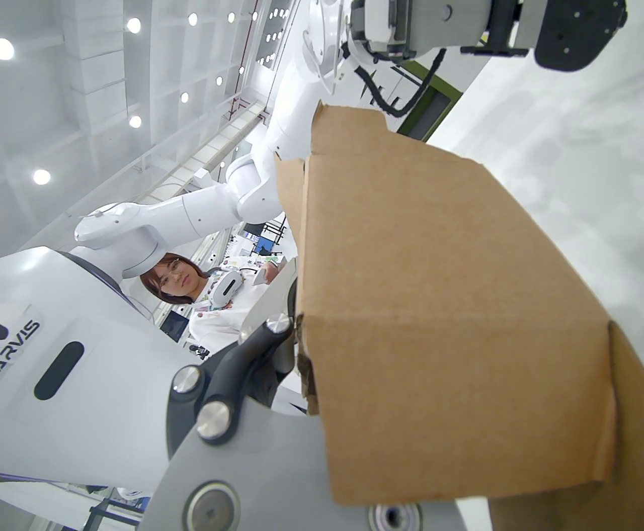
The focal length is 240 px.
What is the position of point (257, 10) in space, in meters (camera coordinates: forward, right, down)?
(4.823, -1.327, -5.092)

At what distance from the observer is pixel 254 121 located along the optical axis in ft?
19.523

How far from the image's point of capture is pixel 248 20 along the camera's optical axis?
500.7 centimetres

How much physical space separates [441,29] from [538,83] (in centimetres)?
22.8

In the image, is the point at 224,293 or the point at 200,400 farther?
the point at 224,293

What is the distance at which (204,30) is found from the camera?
4290 millimetres

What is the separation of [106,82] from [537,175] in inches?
210.64

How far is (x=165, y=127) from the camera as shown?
4743 mm

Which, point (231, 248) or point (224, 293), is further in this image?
point (231, 248)

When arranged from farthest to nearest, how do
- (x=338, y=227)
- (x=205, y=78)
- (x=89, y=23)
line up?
(x=205, y=78)
(x=89, y=23)
(x=338, y=227)

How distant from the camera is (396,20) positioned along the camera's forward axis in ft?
0.427

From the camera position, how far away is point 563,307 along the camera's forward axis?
5.5 cm

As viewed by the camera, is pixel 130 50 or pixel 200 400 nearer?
pixel 200 400

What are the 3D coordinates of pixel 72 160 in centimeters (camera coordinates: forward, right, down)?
(343.2, -383.4, -138.7)

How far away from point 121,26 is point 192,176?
268.4 cm

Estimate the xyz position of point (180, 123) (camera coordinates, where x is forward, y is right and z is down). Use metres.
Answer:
(5.061, -3.024, -2.732)

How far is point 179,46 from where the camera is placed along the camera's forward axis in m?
4.025

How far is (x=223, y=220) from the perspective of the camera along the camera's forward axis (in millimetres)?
469

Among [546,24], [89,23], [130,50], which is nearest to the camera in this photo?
[546,24]

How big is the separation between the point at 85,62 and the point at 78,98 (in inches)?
20.86

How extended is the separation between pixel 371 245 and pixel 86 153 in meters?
5.383

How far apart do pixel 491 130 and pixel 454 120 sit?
115 mm

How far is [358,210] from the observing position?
0.082 meters
